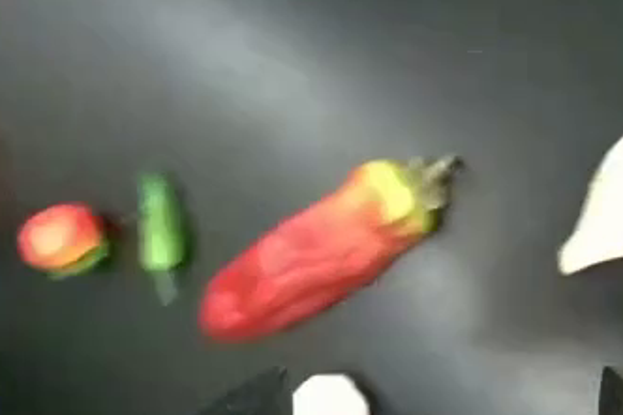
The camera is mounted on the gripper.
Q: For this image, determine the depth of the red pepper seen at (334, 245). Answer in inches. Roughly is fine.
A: The camera is 10 inches from the red pepper seen at (334, 245).
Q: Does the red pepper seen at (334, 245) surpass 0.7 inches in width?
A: Yes.
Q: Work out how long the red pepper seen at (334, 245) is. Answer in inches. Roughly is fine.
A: I'd say 5 inches.
